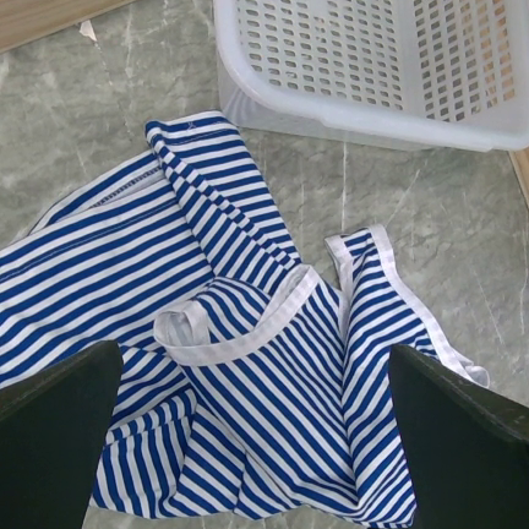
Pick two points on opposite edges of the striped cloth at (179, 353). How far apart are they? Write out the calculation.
Physical size ≈ 25.5 cm
Edges: (122, 511), (251, 159)
Size in the image = √((251 − 122)² + (511 − 159)²) = 375 px
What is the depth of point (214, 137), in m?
0.346
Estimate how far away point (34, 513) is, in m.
0.097
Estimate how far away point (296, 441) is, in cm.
30.2
